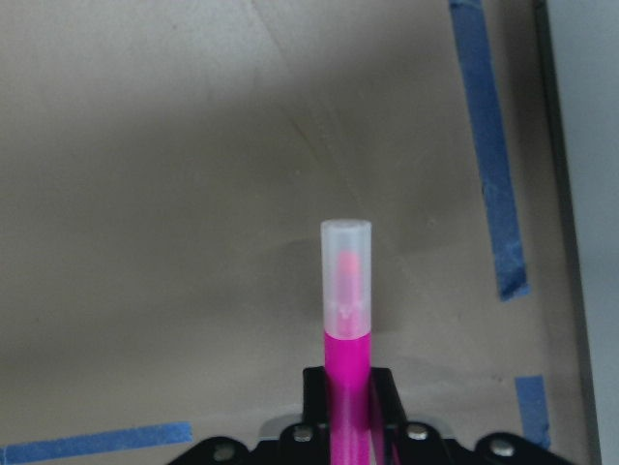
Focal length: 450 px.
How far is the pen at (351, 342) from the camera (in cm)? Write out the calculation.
Actual span: about 1.5 cm
Edges: (324, 342), (369, 342)
Apparent span = 369 - 324 = 45 px
Depth = focal length * actual span / apparent span = 450 * 1.5 / 45 = 15.0 cm
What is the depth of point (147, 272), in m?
0.179
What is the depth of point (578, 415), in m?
0.168
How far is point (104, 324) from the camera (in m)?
0.186
